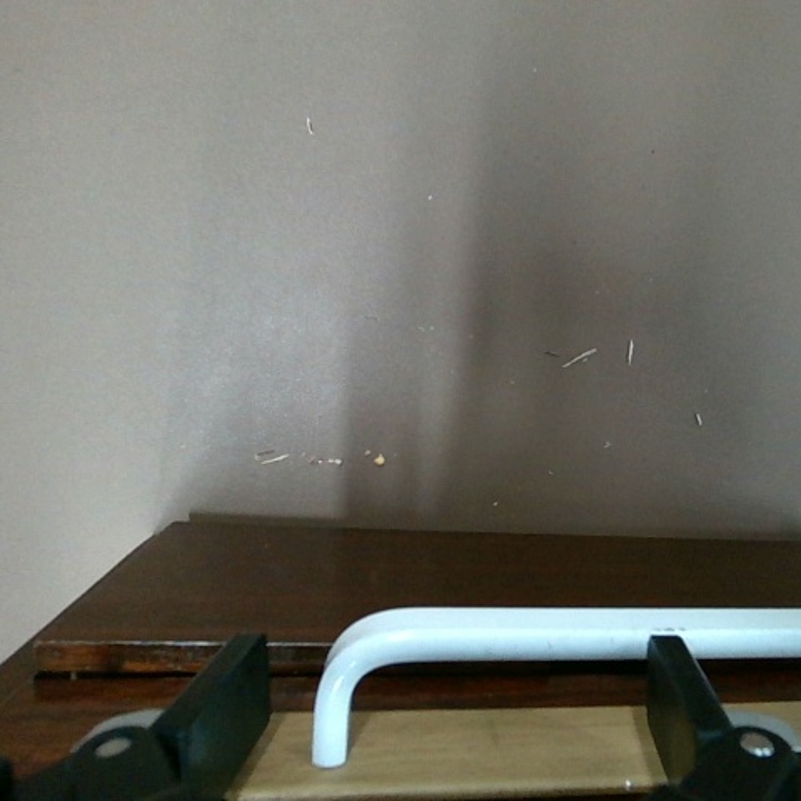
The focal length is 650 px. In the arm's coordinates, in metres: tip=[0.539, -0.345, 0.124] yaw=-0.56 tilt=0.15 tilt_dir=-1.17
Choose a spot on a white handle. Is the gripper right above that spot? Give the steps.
White handle: pixel (611, 633)
Spot straight below the gripper: (441, 497)
Error right in the picture ~ 0.033 m
Error up in the picture ~ 0.014 m (measured in the arm's xy plane; from this camera angle, the point appears below the landing spot)
Picture right, in the arm's axes = (cos(yaw), sin(yaw)) = (cos(-0.56), sin(-0.56)) = (0.847, -0.531)
Picture up, in the arm's axes = (-sin(yaw), cos(yaw)) = (0.531, 0.847)
Move = error right * picture right + error up * picture up = 0.033 * (0.847, -0.531) + 0.014 * (0.531, 0.847) = (0.035, -0.006) m
Goal = tip + move = (0.539, -0.345) + (0.035, -0.006) = (0.574, -0.351) m
Distance to move = sqrt(0.035**2 + (-0.006)**2) = 0.036 m
Lined up (within 0.02 m)? 0.036 >= 0.02, so no
